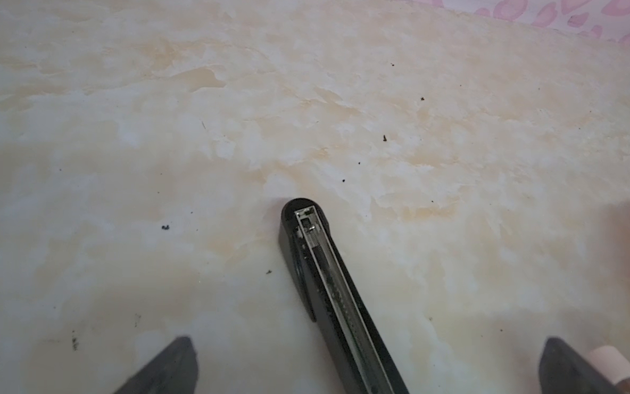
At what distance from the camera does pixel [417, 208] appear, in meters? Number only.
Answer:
0.280
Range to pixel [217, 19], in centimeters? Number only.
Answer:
37.7
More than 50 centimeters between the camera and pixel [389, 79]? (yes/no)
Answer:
No.
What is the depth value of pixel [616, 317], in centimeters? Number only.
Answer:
25.3
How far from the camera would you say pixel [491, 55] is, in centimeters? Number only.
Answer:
44.5
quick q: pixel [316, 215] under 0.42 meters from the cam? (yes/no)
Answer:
Yes.
